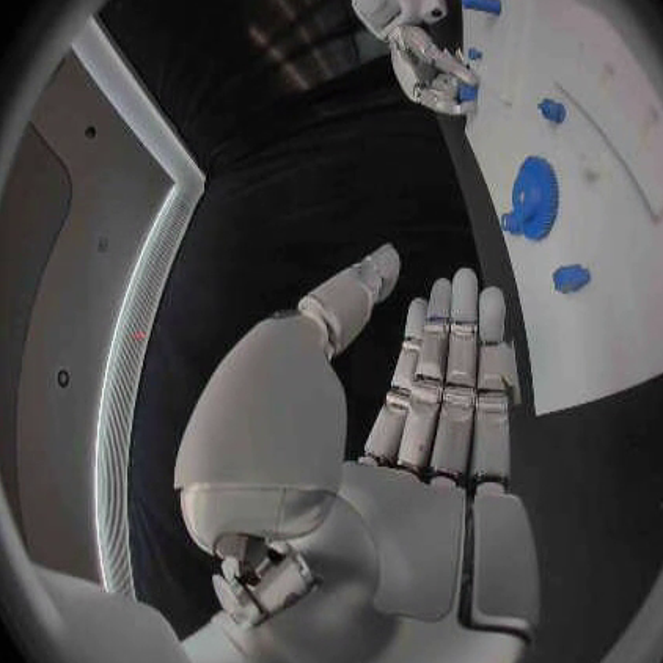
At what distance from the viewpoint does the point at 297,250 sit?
872 millimetres

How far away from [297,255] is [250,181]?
2.517ft

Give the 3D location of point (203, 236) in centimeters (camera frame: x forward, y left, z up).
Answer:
(126.2, 87.2, 51.3)

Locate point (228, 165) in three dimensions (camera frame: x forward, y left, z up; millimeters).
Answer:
(1451, 858, 1075)

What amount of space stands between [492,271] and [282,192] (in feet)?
3.54

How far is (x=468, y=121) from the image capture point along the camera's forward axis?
0.25 m

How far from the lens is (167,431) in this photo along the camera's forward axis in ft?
2.90

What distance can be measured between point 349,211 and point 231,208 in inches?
33.32

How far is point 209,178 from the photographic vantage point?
5.096ft

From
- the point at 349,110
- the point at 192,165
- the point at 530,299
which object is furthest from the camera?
the point at 192,165

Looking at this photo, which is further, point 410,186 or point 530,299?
point 410,186

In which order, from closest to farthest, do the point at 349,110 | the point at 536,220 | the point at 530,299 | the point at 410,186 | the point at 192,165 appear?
the point at 536,220 → the point at 530,299 → the point at 410,186 → the point at 349,110 → the point at 192,165

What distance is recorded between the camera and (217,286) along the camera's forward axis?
40.15 inches

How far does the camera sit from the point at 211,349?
0.91 metres

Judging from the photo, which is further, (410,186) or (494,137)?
(410,186)

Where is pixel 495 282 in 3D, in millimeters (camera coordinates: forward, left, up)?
(259, -246, 63)

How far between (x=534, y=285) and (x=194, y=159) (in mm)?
2228

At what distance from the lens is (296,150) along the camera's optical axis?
3.811ft

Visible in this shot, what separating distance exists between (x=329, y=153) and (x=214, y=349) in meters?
1.00

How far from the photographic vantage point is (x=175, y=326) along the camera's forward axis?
108.6 centimetres

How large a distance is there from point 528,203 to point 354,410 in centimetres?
54.6

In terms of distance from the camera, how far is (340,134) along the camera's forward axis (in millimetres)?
1068

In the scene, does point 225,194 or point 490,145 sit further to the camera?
point 225,194
